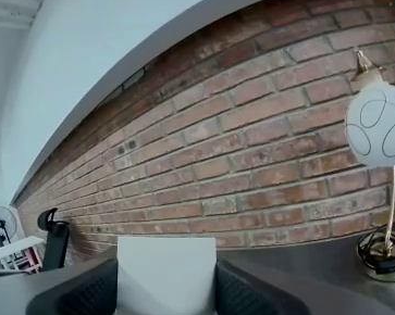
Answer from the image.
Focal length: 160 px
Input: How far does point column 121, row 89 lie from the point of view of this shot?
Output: Its depth is about 61.4 centimetres.
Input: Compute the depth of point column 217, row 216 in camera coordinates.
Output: Around 50.1 centimetres.
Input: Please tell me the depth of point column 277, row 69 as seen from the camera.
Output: That's 40.7 centimetres.
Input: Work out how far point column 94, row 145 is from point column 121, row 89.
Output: Just about 31.1 centimetres.
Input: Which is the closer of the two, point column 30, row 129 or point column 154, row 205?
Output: Point column 154, row 205 is the nearer one.
